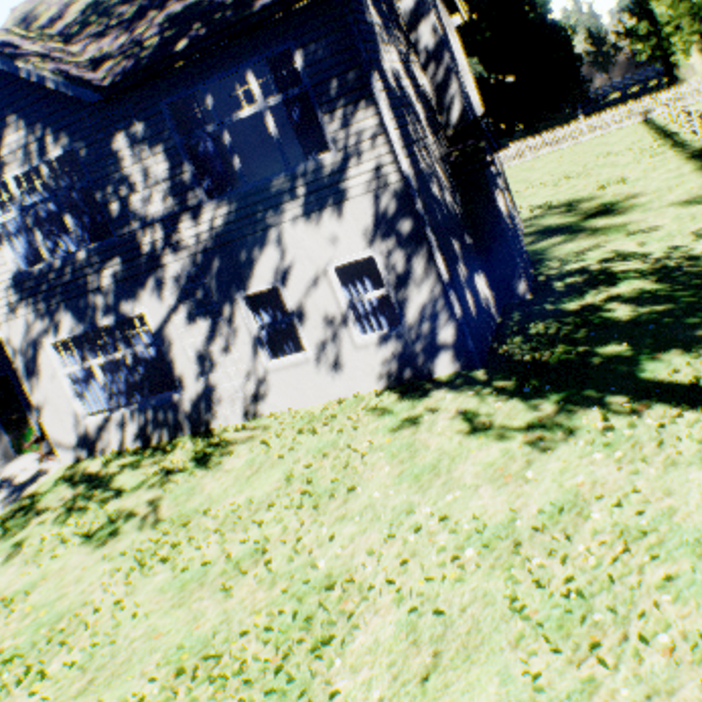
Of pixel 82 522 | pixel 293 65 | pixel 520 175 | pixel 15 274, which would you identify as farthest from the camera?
pixel 520 175

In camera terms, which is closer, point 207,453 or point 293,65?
point 293,65

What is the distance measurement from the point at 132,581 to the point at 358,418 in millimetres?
4113

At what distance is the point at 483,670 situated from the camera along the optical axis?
18.8 ft

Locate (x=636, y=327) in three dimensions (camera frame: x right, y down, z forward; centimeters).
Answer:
(463, -43, 1043)

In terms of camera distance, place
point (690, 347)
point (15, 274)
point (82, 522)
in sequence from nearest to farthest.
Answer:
point (690, 347) → point (82, 522) → point (15, 274)

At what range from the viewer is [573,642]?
18.4 feet

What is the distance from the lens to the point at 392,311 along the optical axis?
1206 cm

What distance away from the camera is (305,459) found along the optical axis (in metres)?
10.8

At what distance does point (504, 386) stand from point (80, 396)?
1075 centimetres

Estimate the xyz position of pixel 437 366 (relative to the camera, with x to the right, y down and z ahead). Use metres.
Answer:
(1.56, 0.19, 11.78)

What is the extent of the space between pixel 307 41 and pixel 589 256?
8.50 metres

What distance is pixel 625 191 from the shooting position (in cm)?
1990

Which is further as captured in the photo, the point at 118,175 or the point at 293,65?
the point at 118,175

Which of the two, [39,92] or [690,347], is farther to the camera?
[39,92]

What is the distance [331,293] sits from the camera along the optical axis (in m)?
11.9

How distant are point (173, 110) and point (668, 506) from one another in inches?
404

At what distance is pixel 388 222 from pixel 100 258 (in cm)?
615

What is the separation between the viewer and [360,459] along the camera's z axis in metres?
10.0

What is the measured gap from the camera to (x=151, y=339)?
13.9 meters

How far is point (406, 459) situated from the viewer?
31.1 ft

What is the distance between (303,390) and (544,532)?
674 centimetres

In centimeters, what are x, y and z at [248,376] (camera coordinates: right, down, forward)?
(-200, 40, 1320)
